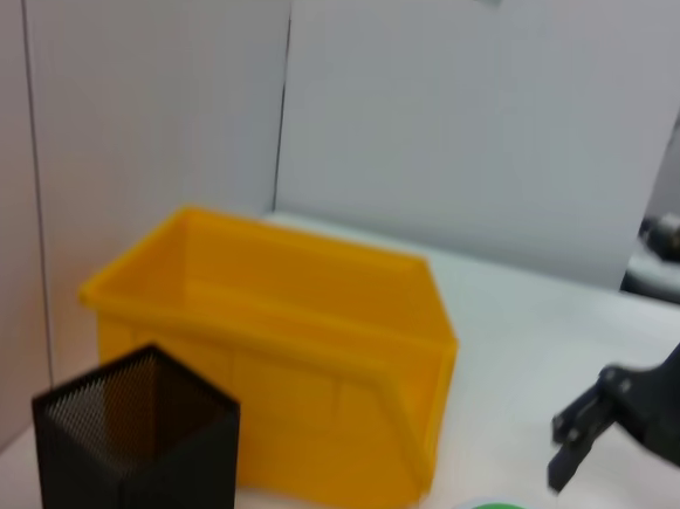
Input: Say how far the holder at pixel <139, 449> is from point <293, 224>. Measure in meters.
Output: 0.454 m
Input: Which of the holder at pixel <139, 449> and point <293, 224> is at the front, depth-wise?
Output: the holder at pixel <139, 449>
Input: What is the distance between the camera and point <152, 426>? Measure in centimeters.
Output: 38.8 cm
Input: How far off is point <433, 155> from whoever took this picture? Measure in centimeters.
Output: 78.2 cm
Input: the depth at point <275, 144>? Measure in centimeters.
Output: 80.3 cm
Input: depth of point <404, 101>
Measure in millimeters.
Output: 760 mm
